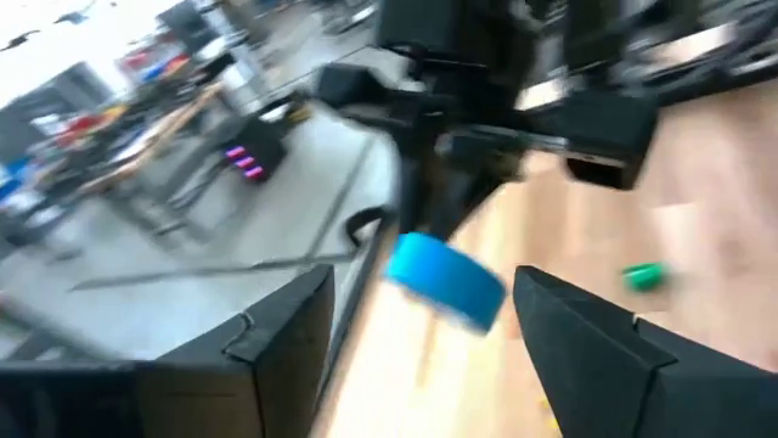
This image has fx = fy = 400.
the blue tape roll width estimate: 2.7 centimeters
the blue tape roll z distance from camera: 19.1 centimeters
the blue tape roll length: 6.1 centimeters
